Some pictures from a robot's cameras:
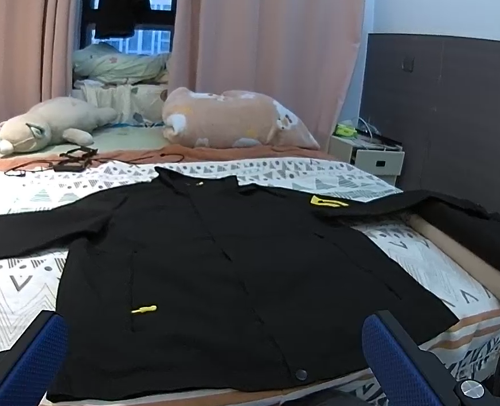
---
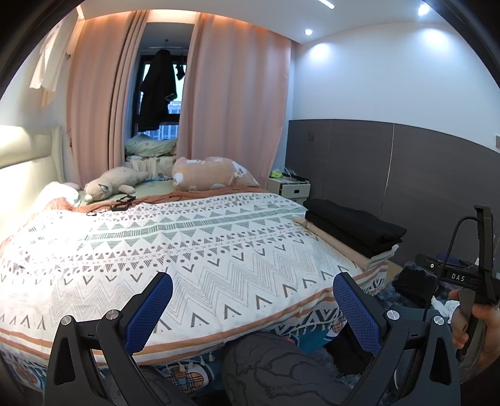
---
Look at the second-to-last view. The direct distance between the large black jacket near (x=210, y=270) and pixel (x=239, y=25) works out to 5.5 feet.
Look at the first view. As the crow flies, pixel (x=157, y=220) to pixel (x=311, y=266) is 1.1 feet.
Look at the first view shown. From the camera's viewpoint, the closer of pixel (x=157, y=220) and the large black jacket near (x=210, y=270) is the large black jacket near (x=210, y=270).
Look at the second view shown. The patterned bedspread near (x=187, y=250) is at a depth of 2.0 feet.
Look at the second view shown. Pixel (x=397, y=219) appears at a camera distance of 3.9 feet.
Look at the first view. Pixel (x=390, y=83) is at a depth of 6.8 feet.
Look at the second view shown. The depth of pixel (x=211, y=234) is 2.4 feet.
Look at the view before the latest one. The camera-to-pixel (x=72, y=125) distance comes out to 4.5 feet.
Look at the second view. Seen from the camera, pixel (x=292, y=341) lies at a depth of 1.6 feet.
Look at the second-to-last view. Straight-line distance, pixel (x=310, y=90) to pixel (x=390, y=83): 1.9 feet.
